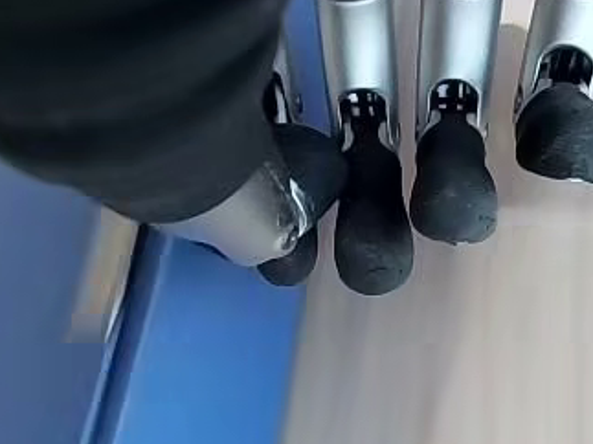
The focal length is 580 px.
Which has more distance from the camera: the spot at 465,182 or the spot at 270,57?
spot at 465,182
Depth-wise, the spot at 358,268 or the spot at 219,410: which comes first?
spot at 358,268
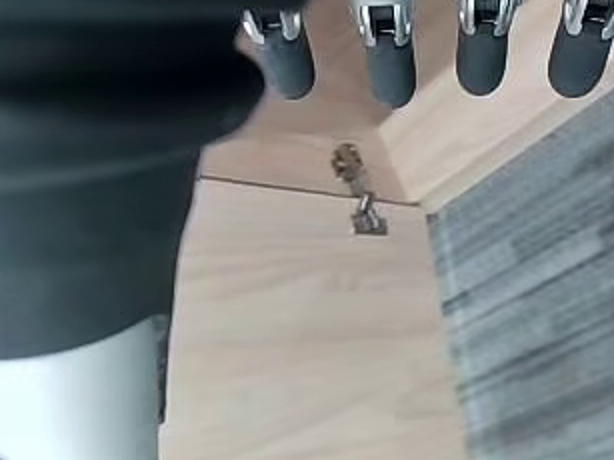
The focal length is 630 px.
Which has more distance from the camera: the spot at 337,237 or the spot at 587,31?
spot at 337,237
Depth-wise, the spot at 559,331 or the spot at 305,435: which comes first?
spot at 305,435
